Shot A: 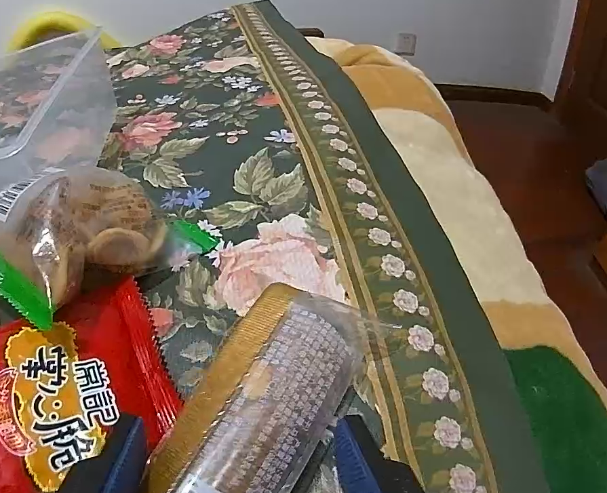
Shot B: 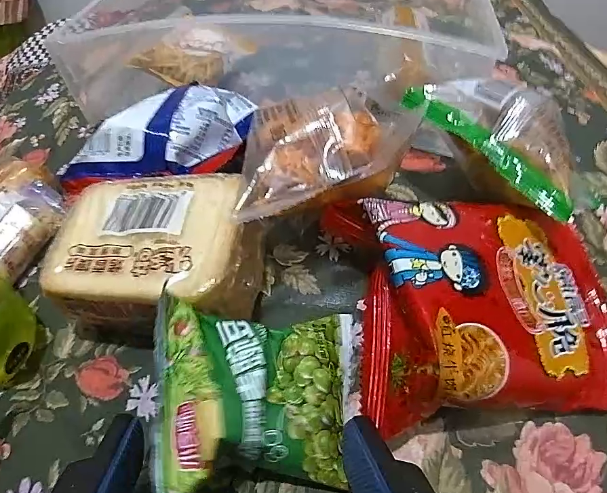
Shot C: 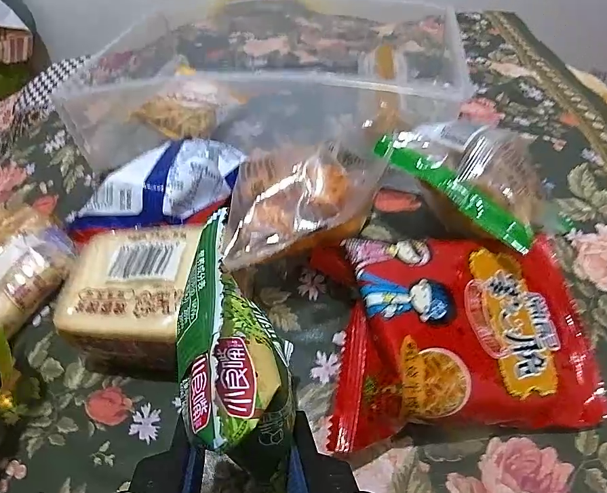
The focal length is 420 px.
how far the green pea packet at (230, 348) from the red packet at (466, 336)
8.9 centimetres

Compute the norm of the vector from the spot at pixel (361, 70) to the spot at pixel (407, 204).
17.1 centimetres

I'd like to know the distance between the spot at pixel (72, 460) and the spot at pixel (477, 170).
21.0 centimetres

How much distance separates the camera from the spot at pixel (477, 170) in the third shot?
17.1 centimetres

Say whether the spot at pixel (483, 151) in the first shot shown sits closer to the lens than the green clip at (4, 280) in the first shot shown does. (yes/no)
No

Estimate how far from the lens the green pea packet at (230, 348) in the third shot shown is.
8.8 centimetres

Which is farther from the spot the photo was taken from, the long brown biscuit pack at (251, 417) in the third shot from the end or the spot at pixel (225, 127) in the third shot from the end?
The spot at pixel (225, 127) in the third shot from the end

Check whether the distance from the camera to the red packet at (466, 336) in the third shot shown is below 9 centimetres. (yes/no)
No

